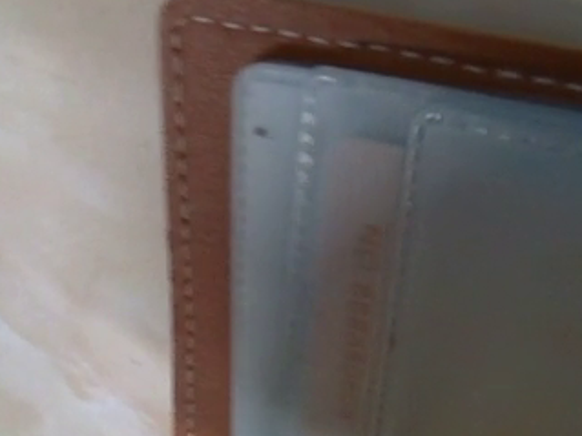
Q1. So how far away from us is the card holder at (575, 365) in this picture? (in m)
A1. Maybe 0.069 m.

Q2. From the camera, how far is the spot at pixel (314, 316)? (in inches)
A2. I'd say 3.2 in.

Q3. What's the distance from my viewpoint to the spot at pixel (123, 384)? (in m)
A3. The spot at pixel (123, 384) sits about 0.118 m away.

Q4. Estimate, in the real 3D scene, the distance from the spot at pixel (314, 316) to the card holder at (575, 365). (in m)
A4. I get 0.028 m.

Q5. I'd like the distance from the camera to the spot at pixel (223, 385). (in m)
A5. Roughly 0.096 m.

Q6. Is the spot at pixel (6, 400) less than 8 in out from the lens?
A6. yes

